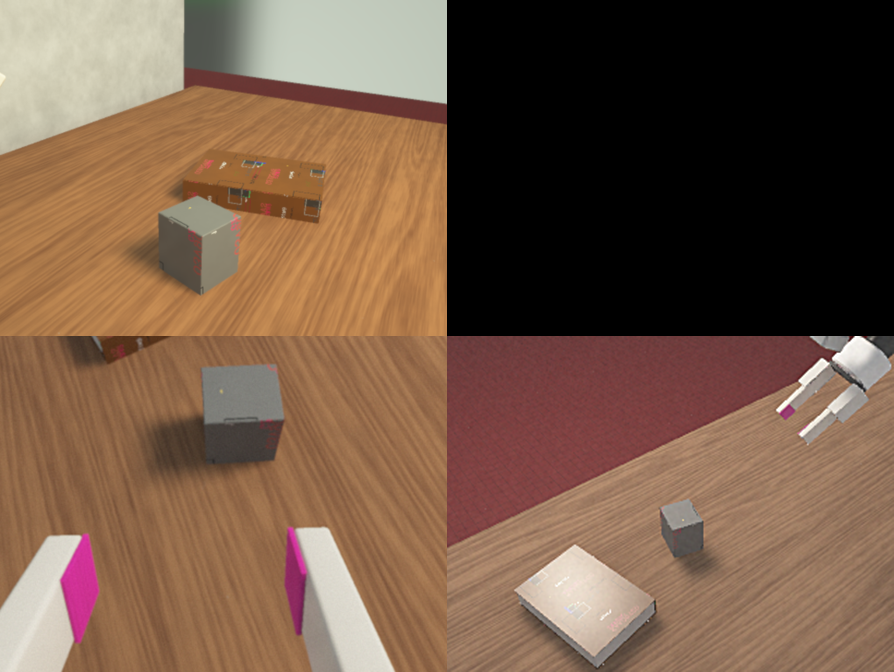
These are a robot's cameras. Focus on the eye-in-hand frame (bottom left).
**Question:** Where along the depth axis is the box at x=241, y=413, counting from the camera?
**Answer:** About 33.8 cm.

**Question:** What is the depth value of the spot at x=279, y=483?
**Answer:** About 39.3 cm.

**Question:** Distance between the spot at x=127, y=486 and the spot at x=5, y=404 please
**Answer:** 16.1 cm or so.

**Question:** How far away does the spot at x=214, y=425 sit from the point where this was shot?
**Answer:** Roughly 33.6 cm from the viewpoint.

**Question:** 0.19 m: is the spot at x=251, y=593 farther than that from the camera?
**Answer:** yep

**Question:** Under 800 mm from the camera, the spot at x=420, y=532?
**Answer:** yep

